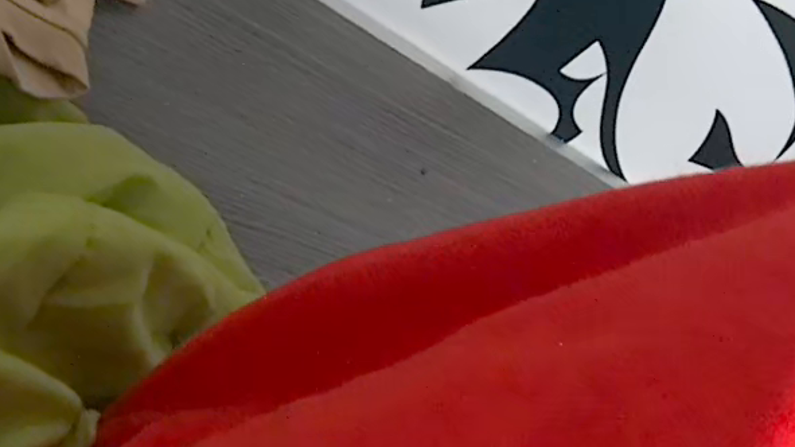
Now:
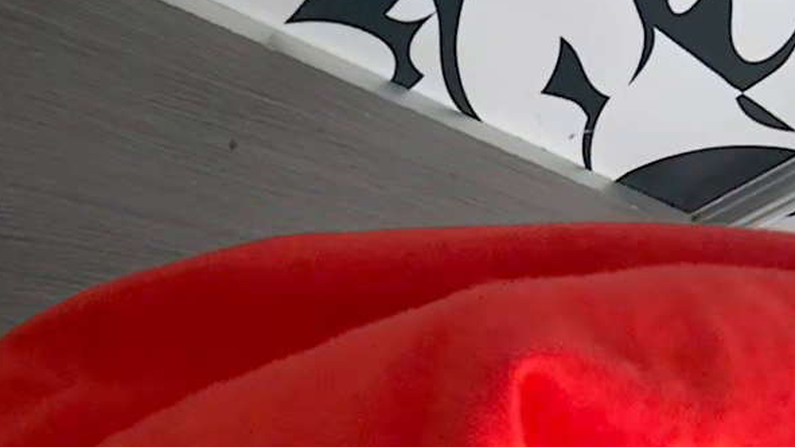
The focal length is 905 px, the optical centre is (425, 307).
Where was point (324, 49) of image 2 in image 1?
[497, 96]
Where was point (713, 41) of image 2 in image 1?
out of view
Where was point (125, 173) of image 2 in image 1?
[336, 182]
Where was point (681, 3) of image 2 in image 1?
out of view
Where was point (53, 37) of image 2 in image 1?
[286, 55]
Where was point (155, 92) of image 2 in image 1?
[363, 114]
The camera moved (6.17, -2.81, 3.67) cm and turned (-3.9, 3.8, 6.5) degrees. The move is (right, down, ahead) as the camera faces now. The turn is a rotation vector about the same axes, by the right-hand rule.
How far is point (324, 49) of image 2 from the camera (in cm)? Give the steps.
In image 1: (497, 96)
Lens distortion: small, but non-square pixels can throw off triangulation
Estimated depth ≈ 64.8 cm
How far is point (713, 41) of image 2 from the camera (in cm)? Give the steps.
In image 1: out of view, so can't triangulate
Estimated depth ≈ 72.7 cm
